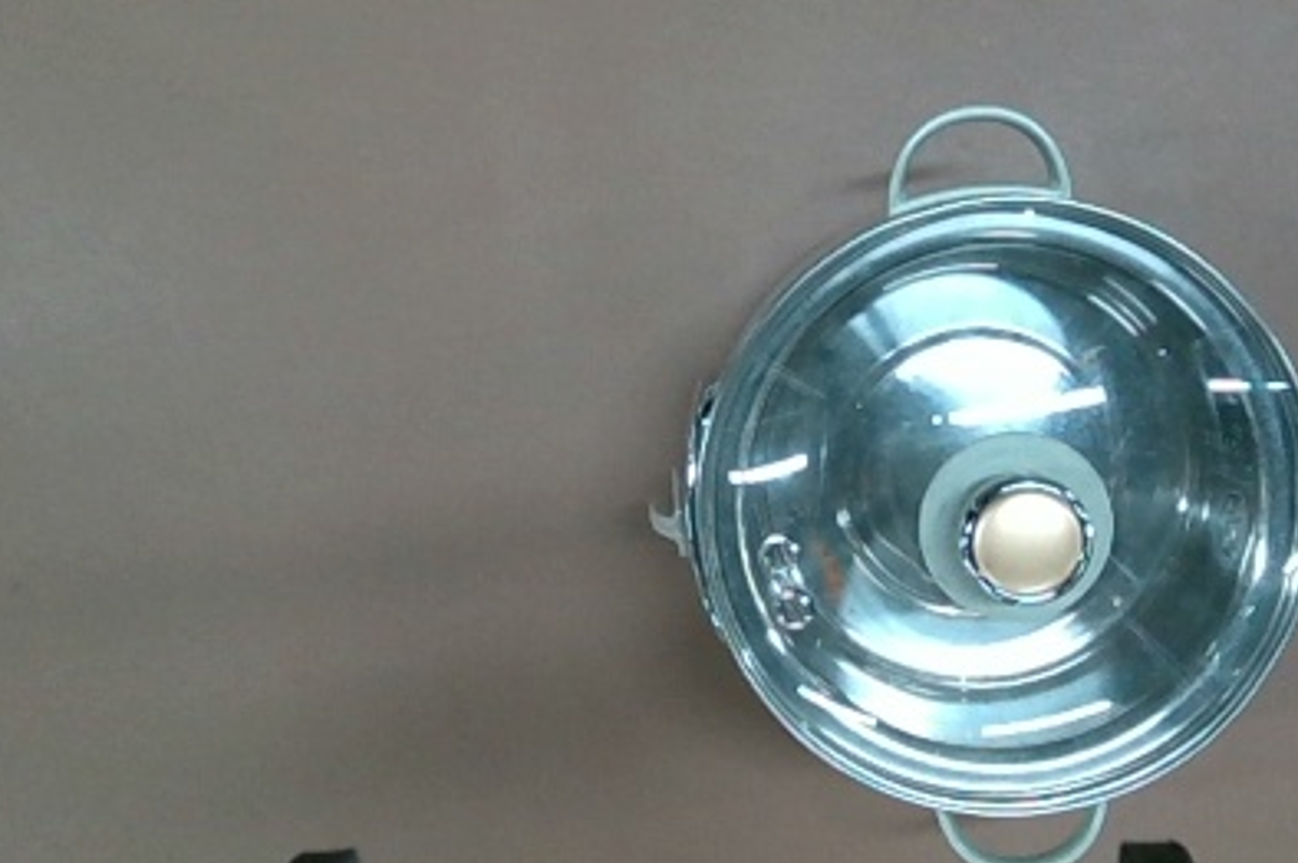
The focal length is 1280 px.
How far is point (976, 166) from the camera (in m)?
0.60
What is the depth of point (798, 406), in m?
0.56
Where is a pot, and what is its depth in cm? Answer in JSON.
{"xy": [993, 522], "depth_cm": 44.2}
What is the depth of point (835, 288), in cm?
50.6
